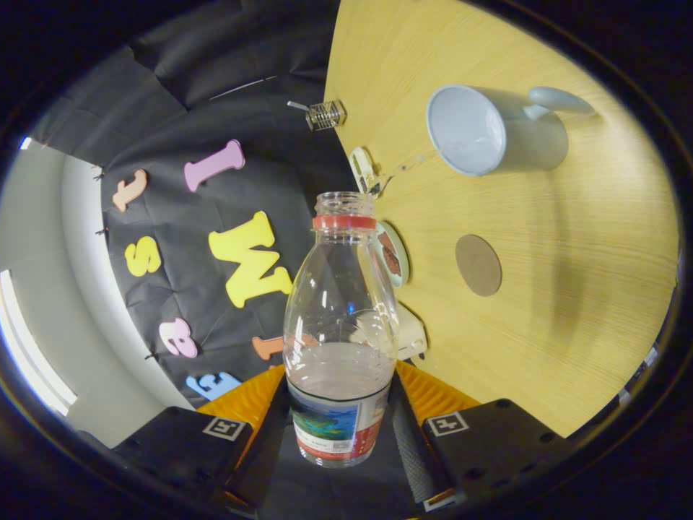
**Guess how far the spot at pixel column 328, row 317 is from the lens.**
9.5 cm

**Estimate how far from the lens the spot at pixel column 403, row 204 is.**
50.6 cm

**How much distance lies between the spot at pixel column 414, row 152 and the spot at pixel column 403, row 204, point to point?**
15.4 cm

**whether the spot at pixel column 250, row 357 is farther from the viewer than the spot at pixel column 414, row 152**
Yes

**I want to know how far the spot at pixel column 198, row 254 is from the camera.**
80.8 cm

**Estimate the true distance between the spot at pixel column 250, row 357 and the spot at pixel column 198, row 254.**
53.9 cm

